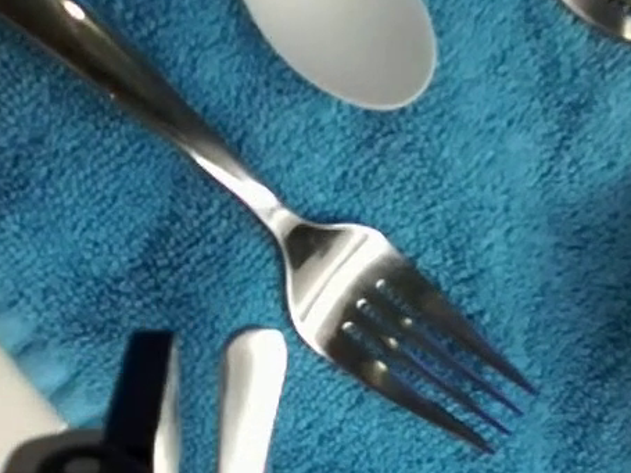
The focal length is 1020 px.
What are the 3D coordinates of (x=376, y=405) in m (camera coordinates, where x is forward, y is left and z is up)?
(0.238, -0.014, -0.040)

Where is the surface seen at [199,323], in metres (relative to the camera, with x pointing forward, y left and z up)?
(0.217, 0.025, -0.019)

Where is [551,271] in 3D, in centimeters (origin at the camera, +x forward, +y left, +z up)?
(25.4, -5.8, -0.9)

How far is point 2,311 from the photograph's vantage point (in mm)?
206

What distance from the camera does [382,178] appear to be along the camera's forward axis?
233 millimetres

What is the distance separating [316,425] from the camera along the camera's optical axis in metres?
0.233

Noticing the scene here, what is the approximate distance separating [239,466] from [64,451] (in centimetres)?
10.5

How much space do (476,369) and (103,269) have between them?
0.091m

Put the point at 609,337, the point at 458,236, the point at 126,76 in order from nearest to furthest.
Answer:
the point at 126,76 < the point at 458,236 < the point at 609,337

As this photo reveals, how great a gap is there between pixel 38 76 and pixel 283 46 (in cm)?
5.2

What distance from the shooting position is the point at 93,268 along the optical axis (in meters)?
0.212

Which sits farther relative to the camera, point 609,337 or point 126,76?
point 609,337

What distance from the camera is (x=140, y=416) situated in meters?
0.127

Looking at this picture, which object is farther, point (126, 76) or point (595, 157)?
point (595, 157)

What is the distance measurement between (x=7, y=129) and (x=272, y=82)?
0.190ft

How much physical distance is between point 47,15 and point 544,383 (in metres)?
0.147

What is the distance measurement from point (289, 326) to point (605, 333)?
0.084 metres

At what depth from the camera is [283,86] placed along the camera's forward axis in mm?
225

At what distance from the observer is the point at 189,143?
8.30 inches

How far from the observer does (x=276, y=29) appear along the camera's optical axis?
0.218 metres

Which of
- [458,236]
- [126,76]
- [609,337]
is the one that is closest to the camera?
[126,76]

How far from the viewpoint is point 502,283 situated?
0.800 ft
